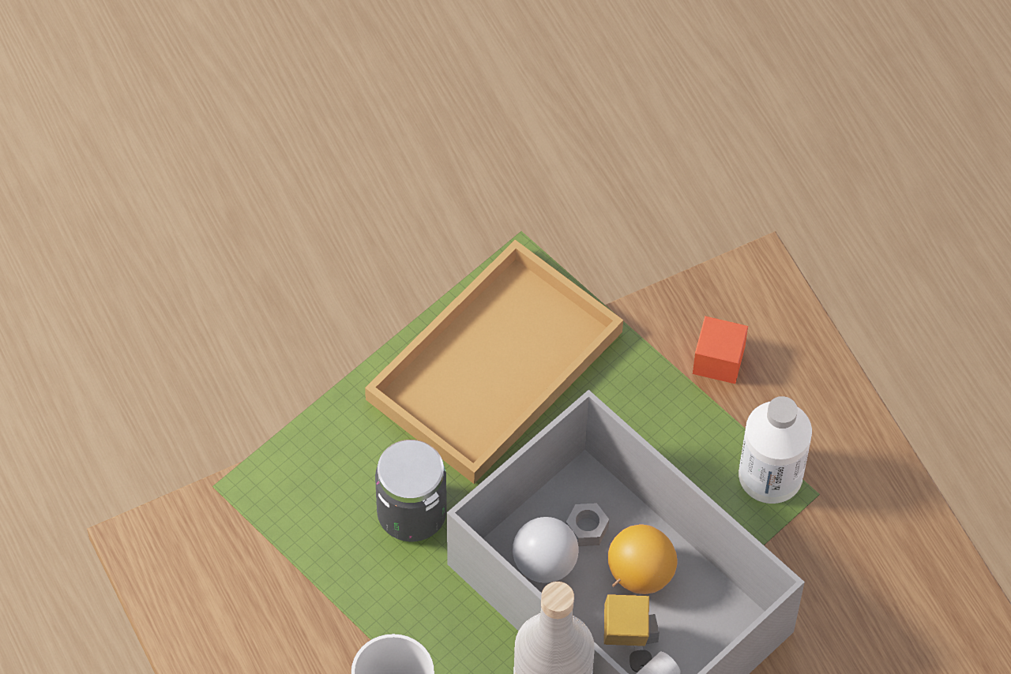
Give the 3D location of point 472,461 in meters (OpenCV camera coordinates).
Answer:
(-0.034, 0.130, 3.383)

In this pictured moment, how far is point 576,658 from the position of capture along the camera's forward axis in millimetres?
3052

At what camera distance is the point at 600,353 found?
3448mm

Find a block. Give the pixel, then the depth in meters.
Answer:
[626, 619], 3.217 meters

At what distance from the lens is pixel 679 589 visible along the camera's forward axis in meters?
3.313

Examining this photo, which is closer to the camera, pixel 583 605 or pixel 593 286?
pixel 583 605

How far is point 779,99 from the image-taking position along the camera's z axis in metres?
4.723

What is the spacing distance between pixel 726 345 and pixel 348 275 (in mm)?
1251

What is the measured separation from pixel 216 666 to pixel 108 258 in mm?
1406

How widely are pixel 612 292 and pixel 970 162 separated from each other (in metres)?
0.564

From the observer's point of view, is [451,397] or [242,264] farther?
[242,264]

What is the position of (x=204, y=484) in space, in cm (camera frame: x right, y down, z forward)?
(-31.3, 15.3, 337.1)

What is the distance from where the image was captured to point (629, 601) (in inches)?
126.91

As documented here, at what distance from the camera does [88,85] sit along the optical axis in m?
4.720

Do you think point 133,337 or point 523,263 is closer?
point 523,263

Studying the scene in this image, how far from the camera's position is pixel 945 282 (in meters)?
4.573

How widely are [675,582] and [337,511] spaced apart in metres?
0.357

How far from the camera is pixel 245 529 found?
3.345 metres
